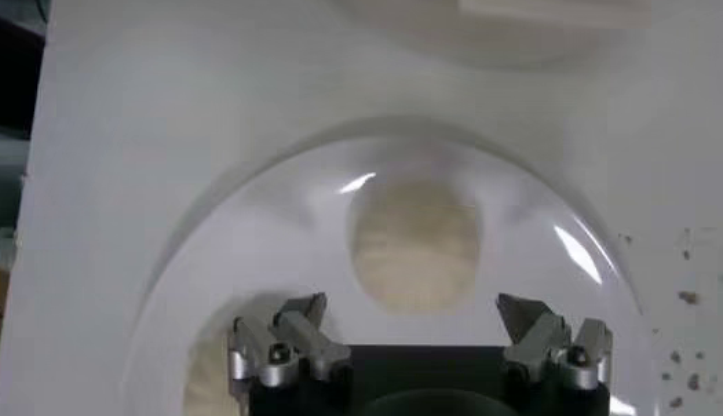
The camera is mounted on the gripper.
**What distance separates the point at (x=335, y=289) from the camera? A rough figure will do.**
0.30 meters

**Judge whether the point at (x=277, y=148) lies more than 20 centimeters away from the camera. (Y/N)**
Y

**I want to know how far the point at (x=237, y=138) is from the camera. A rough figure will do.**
0.31 meters

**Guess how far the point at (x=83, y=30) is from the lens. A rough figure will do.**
0.32 meters

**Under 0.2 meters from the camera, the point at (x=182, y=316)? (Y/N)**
N

